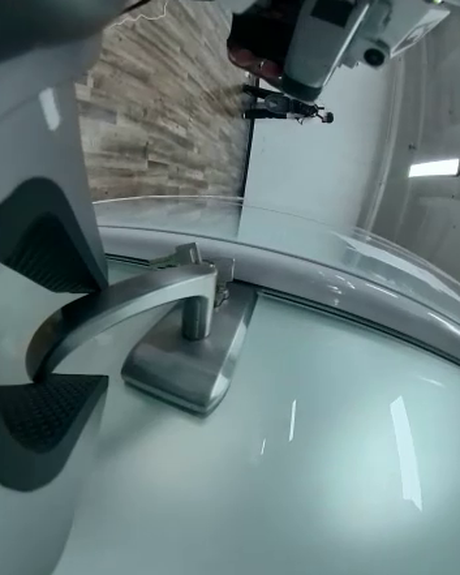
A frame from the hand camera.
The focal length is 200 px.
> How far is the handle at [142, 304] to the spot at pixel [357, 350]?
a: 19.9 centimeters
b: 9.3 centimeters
a
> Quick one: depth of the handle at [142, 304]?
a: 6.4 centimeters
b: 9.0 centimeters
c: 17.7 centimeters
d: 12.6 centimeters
b
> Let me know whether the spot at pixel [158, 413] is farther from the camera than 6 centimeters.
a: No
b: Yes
b
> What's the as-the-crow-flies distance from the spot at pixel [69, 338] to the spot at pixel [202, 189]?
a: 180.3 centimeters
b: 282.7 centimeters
b
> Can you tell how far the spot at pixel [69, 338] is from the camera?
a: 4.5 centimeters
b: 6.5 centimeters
b
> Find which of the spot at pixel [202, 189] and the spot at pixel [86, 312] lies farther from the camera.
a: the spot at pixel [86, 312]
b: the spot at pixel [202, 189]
b
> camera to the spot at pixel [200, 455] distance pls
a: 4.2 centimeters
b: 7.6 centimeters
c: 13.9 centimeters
b
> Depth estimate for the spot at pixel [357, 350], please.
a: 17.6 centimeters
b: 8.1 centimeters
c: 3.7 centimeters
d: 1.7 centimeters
a
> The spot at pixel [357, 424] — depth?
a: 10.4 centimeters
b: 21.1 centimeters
a
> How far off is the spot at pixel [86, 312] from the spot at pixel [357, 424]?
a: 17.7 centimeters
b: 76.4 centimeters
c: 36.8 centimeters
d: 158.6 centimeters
a
